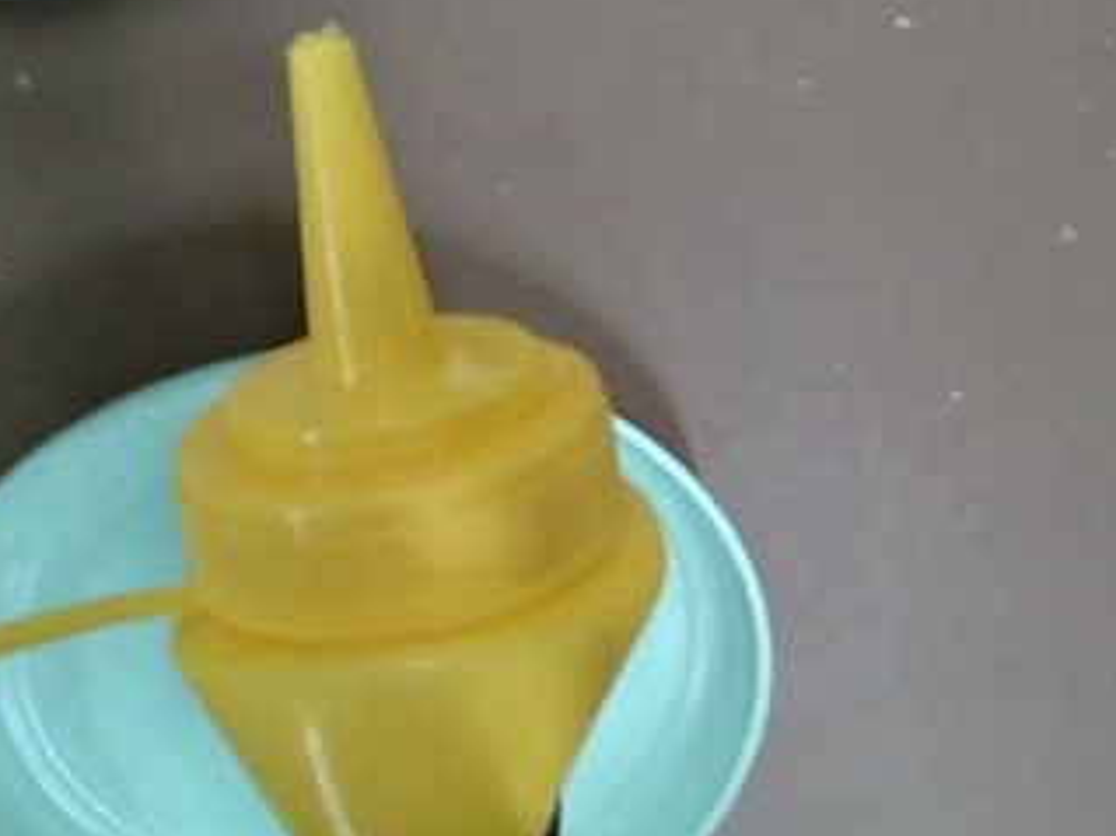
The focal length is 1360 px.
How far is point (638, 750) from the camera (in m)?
0.355
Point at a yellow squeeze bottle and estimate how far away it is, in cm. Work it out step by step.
Position in the image: (428, 557)
Edges: (195, 564), (609, 680)
Size in the image = √((609 − 195)² + (680 − 564)²) = 430 px
True size ≈ 3.7 cm
Depth = focal length × true size / size in the image = 1360 × 3.7 / 430 = 11.7 cm
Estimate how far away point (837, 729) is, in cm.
37.9
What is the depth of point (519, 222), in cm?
29.0
